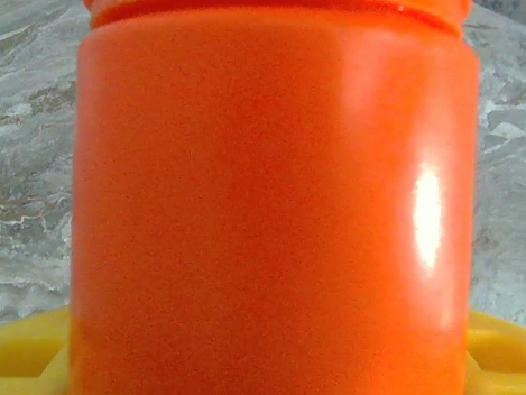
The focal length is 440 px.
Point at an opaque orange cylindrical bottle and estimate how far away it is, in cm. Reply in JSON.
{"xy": [271, 217], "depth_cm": 4.6}
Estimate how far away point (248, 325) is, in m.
0.047
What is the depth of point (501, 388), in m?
0.056
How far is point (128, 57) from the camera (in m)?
0.049
